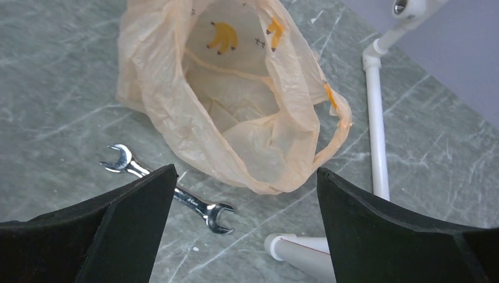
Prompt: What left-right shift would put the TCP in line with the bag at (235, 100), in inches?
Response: Close to 1.1 inches left.

